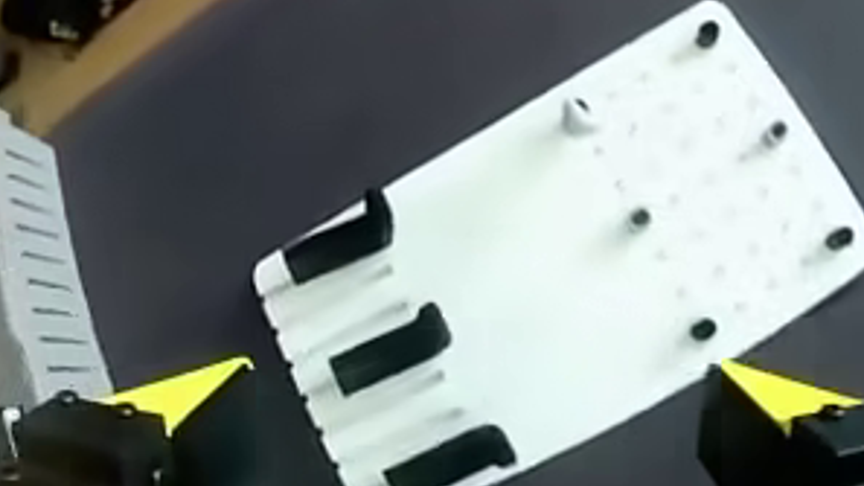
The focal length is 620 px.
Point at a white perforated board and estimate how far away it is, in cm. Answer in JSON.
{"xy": [571, 307], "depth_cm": 28.9}
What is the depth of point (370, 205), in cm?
29.0
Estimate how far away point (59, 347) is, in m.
0.308
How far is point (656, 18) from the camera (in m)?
0.321
